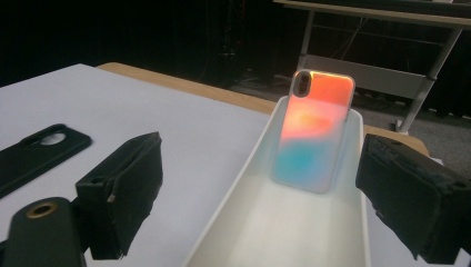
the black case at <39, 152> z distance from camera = 32.0 cm
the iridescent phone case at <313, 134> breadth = 7.0 cm
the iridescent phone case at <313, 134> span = 14.4 cm
